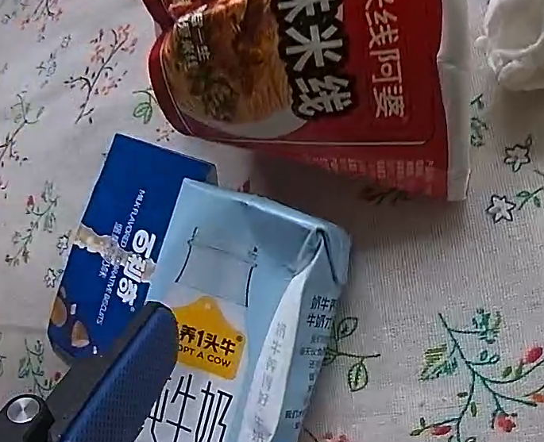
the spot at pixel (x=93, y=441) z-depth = 0.079 m
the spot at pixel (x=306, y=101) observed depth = 0.126 m
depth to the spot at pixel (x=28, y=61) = 0.281 m
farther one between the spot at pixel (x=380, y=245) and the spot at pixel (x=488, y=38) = the spot at pixel (x=380, y=245)
